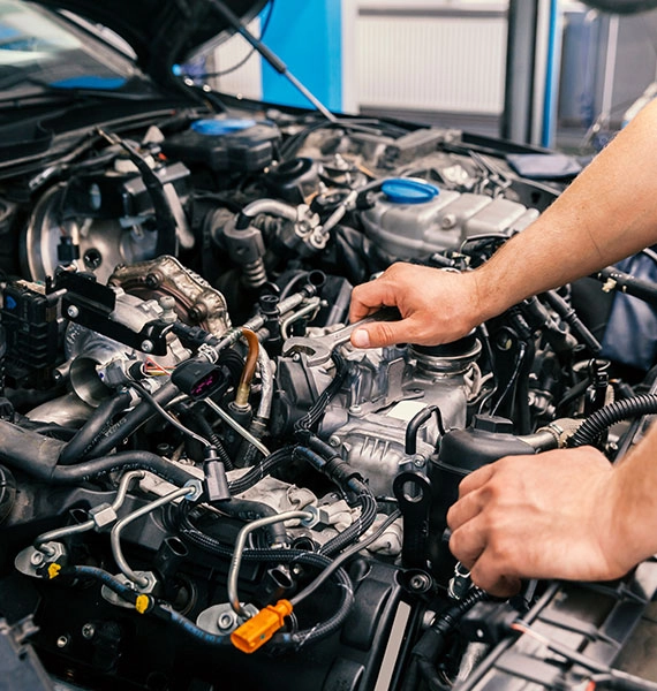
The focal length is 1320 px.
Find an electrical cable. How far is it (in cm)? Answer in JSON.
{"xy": [345, 557], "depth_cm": 140.1}
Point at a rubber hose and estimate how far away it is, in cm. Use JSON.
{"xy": [134, 420], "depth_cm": 155.7}
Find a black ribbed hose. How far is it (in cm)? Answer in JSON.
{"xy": [284, 559], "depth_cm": 142.4}
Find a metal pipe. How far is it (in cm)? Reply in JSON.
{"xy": [241, 549], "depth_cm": 138.9}
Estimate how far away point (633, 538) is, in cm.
122.8
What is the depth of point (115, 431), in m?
1.56
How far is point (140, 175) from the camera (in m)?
2.02
